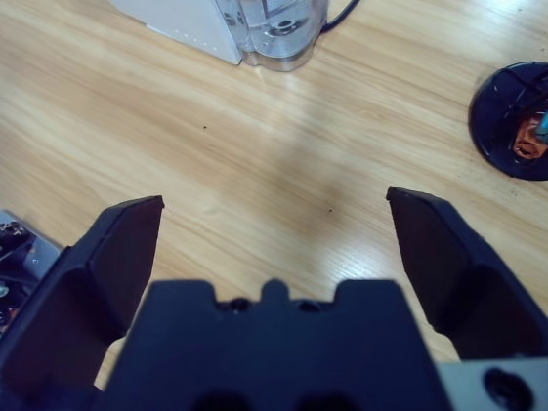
### Could you check which is nearer to the camera, point column 295, row 13 or point column 360, row 171?
a) point column 360, row 171 b) point column 295, row 13
b) point column 295, row 13

### Estimate how far point column 398, row 107 lies from point column 438, row 82 in the physical scene.
a) 7.2 inches b) 14.8 inches c) 1.7 inches d) 3.5 inches
c) 1.7 inches

### Need depth of point column 475, row 26 from the camera.
a) 15.5 inches b) 11.0 inches
b) 11.0 inches

### Which one's nearer, point column 398, row 107 or point column 120, row 90?
a) point column 120, row 90 b) point column 398, row 107
b) point column 398, row 107

### For the log: distance between point column 120, row 90 and point column 384, row 90?
a) 11.4 inches b) 6.6 inches
a) 11.4 inches

### What's the camera's distance to point column 438, row 82?
a) 11.1 inches b) 24.2 inches c) 16.4 inches d) 35.8 inches
a) 11.1 inches

### At what distance from the camera does point column 384, row 90 appear?
a) 26.7 inches b) 11.4 inches c) 17.4 inches d) 40.9 inches
b) 11.4 inches

### Between point column 360, row 171 and point column 295, row 13, how far is it?
a) 5.8 inches b) 3.4 inches
a) 5.8 inches

